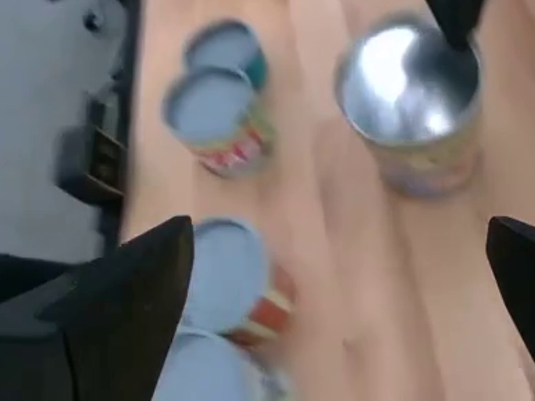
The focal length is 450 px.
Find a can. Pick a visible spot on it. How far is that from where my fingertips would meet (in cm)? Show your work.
Where the fingertips would meet: pixel (348, 232), depth ≈ 10.9 cm
Can: pixel (213, 109), depth ≈ 30.3 cm
Ahead = object depth - fingertip depth = 30.3 - 10.9 = 19.4 cm
Right of the fingertips ≈ -7.3 cm
Down from the fingertips ≈ -5.0 cm
Total distance = √(ahead² + right² + down²) = √(19.4² + (-7.3)² + (-5.0)²) = 21.3 cm
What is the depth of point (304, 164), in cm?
32.5
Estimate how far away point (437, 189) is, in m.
0.276
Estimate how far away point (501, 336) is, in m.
0.243
